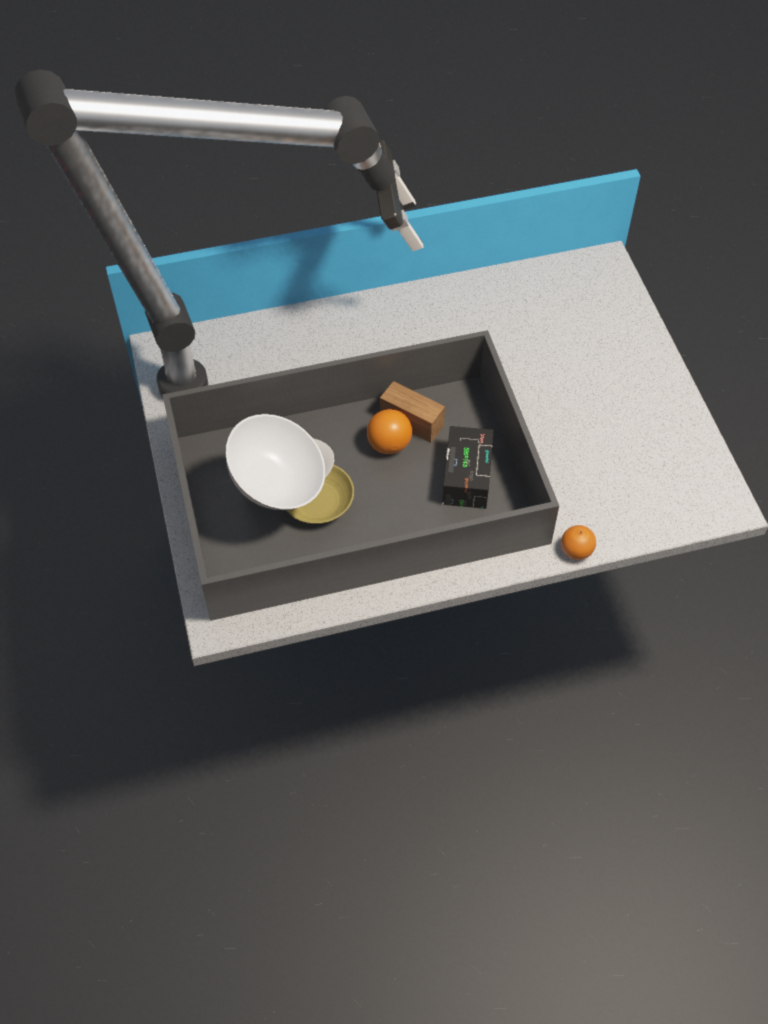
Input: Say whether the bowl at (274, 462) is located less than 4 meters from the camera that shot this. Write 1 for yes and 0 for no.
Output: 1
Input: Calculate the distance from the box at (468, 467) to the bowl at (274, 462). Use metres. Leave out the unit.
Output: 0.34
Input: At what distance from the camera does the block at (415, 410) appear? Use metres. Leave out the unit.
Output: 2.24
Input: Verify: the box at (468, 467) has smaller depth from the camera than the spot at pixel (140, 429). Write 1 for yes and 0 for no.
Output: 1
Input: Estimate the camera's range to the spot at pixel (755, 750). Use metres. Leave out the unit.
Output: 2.69
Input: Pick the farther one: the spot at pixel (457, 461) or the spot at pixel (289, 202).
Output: spot at pixel (289, 202)
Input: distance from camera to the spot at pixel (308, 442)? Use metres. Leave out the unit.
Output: 2.13
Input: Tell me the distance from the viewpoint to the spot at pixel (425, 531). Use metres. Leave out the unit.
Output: 2.03
